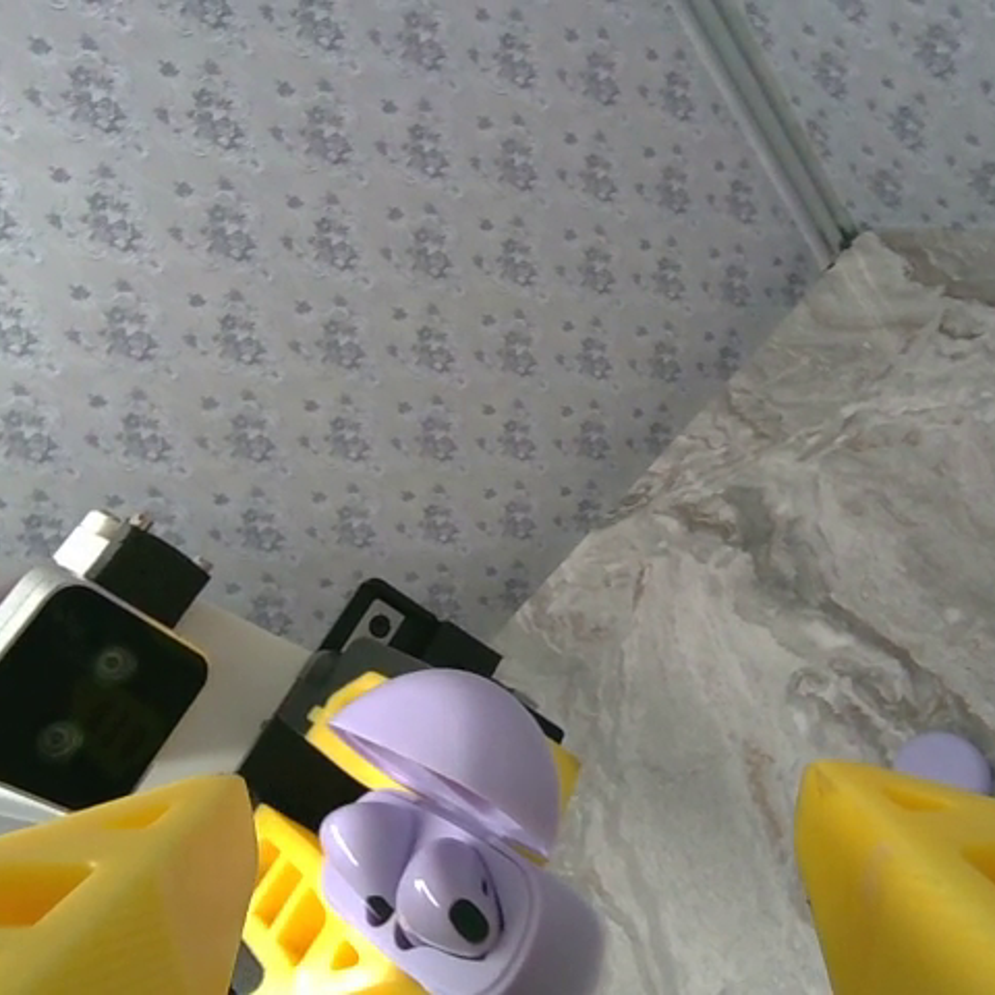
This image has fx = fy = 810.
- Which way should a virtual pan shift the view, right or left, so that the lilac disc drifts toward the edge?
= left
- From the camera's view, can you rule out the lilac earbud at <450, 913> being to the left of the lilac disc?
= no
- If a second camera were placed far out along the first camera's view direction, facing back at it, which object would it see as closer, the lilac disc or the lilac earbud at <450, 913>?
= the lilac disc
